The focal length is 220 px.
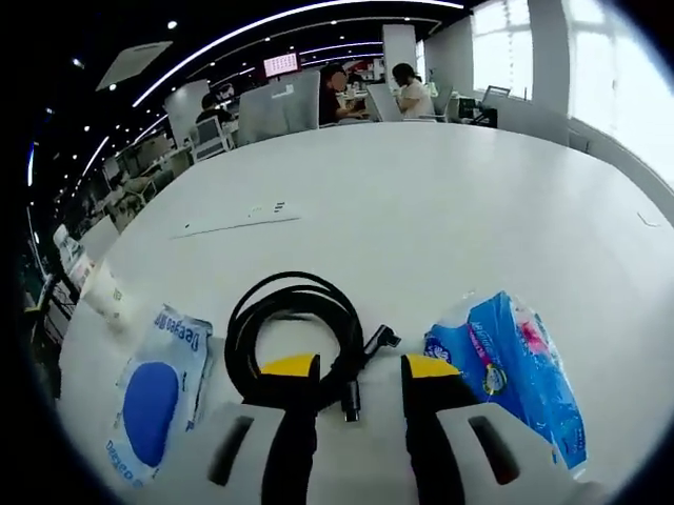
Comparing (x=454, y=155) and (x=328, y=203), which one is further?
(x=454, y=155)

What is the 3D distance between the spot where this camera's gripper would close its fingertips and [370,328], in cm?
3.5

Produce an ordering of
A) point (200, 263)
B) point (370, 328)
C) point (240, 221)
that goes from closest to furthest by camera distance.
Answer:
point (370, 328) → point (200, 263) → point (240, 221)

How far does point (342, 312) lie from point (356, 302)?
23 mm

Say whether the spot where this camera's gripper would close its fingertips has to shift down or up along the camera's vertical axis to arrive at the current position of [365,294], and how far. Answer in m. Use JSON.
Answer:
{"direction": "up", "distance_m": 0.024}

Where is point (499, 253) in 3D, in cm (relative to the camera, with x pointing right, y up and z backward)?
(15.2, 0.4, -20.0)

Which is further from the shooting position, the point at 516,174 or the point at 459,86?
the point at 459,86

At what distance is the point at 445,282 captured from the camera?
0.607 ft

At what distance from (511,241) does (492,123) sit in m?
2.08

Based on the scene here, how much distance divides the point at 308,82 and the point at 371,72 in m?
4.26

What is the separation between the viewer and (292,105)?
75.6 centimetres

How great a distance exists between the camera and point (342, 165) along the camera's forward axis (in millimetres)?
403

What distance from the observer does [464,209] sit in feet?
0.85

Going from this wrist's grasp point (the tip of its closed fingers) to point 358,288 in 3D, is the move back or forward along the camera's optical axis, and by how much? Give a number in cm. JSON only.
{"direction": "forward", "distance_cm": 6.4}

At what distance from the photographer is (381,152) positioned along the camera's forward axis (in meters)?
0.44

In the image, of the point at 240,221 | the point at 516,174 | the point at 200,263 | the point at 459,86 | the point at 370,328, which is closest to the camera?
the point at 370,328

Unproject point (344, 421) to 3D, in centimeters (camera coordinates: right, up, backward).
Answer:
(-0.7, -10.6, -11.4)

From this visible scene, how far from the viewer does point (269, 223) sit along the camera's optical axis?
0.935ft

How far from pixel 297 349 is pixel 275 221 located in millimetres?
188

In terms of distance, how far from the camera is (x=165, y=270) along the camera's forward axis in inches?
9.58

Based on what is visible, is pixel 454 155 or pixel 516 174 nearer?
pixel 516 174

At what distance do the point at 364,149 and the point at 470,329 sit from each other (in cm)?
45.6

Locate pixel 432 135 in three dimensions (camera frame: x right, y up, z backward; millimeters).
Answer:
(219, 350, -543)

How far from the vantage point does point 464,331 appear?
4.83 inches

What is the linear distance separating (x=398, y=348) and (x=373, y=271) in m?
0.08

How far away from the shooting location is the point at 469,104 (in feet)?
6.09

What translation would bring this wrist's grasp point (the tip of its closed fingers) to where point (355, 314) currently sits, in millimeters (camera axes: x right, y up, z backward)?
(-12, 14, -29)
